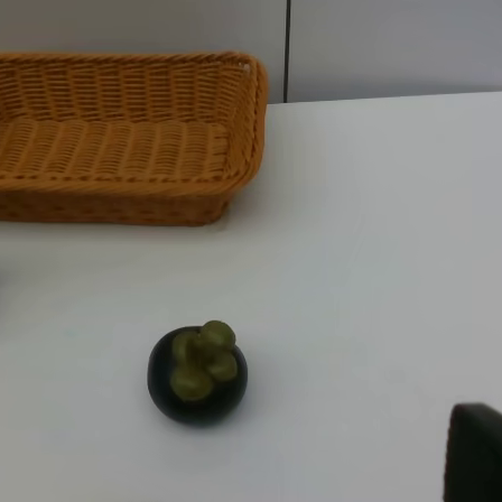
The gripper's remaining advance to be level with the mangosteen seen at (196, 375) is 250 mm.
